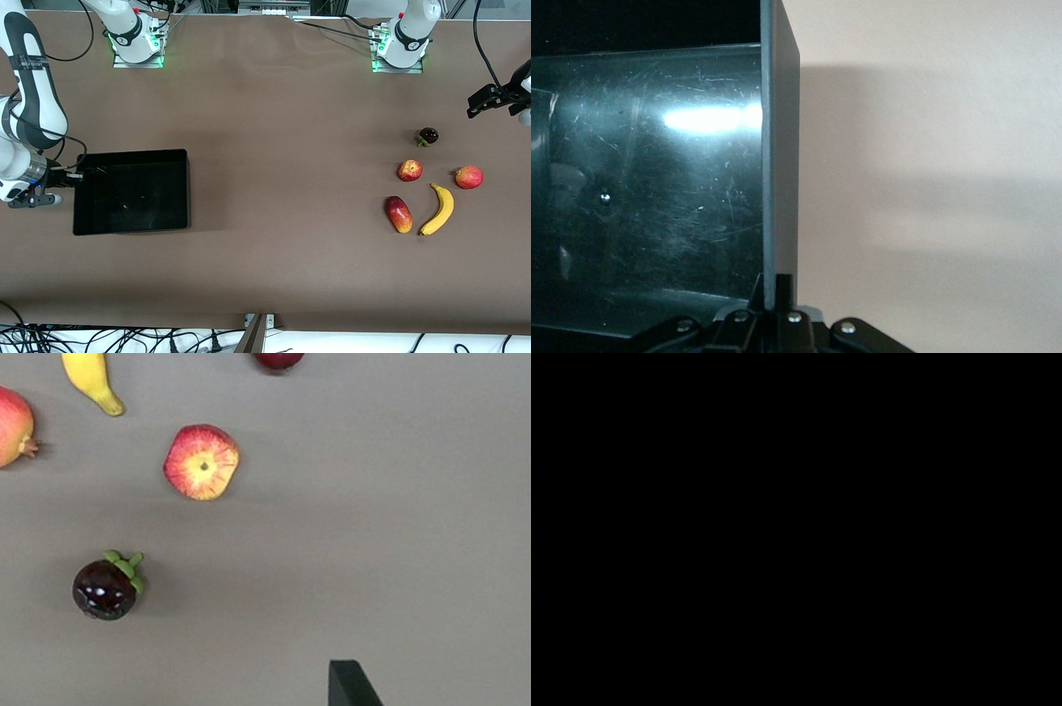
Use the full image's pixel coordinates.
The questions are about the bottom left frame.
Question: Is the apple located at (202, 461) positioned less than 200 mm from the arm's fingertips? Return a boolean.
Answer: False

